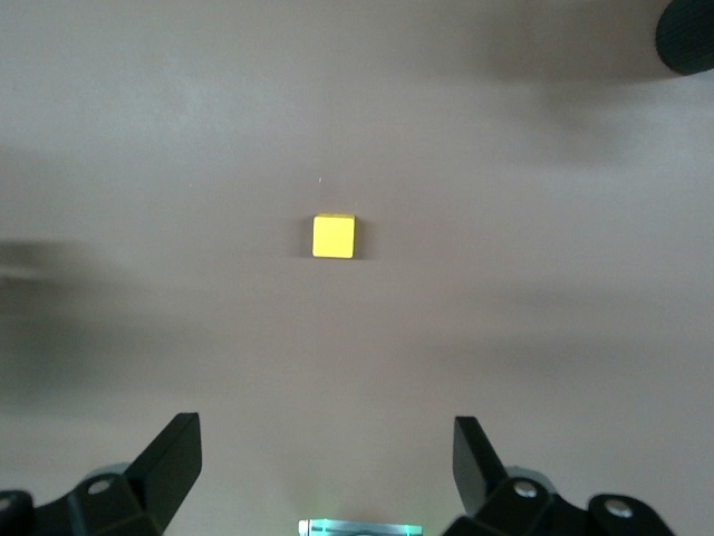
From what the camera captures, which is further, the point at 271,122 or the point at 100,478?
the point at 271,122

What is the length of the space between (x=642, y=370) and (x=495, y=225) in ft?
0.994

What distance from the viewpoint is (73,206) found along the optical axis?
0.583m

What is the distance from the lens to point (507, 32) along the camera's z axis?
0.523 metres

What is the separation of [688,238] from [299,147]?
0.530 meters

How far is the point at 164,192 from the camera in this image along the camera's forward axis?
576 mm

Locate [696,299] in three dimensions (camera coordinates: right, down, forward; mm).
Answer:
(463, 41, 587)

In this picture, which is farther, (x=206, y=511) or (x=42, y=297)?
(x=206, y=511)

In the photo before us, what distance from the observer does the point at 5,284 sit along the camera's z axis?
23.99 inches

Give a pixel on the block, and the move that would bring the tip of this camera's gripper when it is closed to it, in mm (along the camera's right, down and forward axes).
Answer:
(334, 237), offset (-21, -100, 372)

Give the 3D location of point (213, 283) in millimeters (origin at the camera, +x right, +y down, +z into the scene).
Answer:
(-204, 19, 602)

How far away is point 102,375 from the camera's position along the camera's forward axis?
0.636 m

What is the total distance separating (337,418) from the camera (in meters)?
0.641

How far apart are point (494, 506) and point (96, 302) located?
654 millimetres

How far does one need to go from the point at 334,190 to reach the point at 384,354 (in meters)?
0.240

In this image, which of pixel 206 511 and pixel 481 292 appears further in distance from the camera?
pixel 206 511

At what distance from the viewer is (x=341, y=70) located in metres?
0.538

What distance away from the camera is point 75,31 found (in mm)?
536
